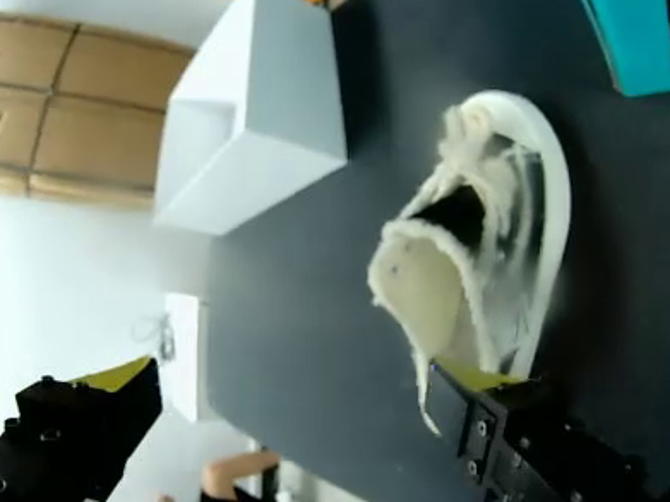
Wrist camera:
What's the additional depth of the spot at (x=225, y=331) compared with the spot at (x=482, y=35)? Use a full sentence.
Subtracting the depth of the spot at (x=482, y=35) from that of the spot at (x=225, y=331) gives 34.5 cm.
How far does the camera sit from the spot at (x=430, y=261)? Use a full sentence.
The distance between the camera and the spot at (x=430, y=261) comes out to 25.7 cm.
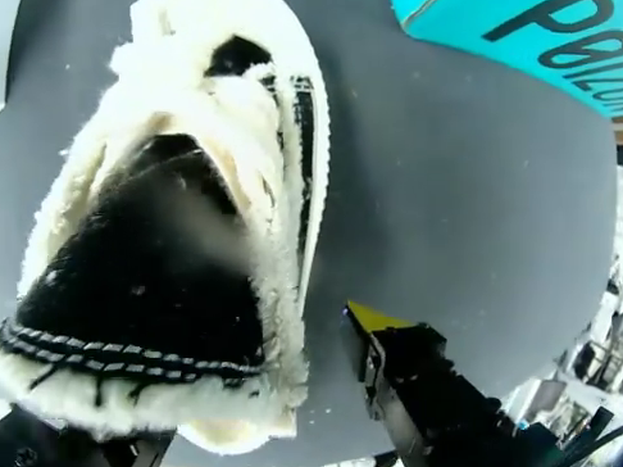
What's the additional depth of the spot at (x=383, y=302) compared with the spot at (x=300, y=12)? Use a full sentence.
Subtracting the depth of the spot at (x=300, y=12) from that of the spot at (x=383, y=302) gives 4.6 cm.
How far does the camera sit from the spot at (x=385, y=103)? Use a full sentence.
The distance between the camera and the spot at (x=385, y=103) comes out to 14.2 cm.
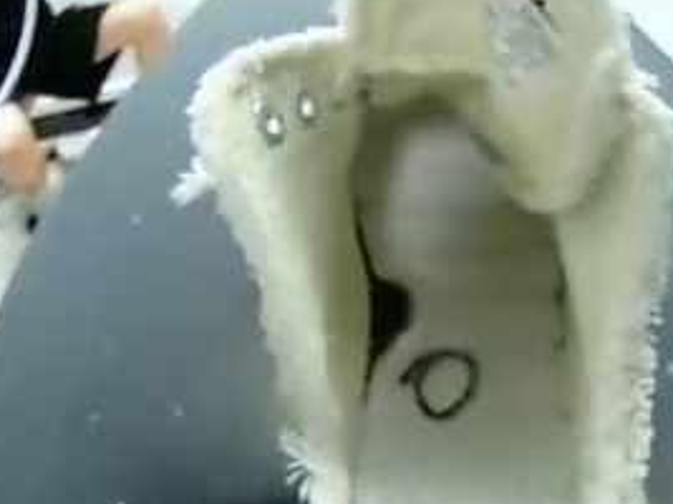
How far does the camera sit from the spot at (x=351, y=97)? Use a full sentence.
The distance between the camera and the spot at (x=351, y=97) comes out to 15.1 cm.
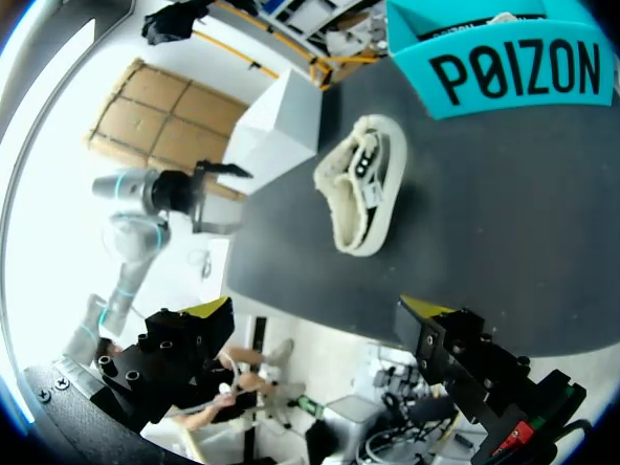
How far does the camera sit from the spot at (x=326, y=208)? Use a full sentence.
The distance between the camera and the spot at (x=326, y=208) comes out to 47.3 cm.
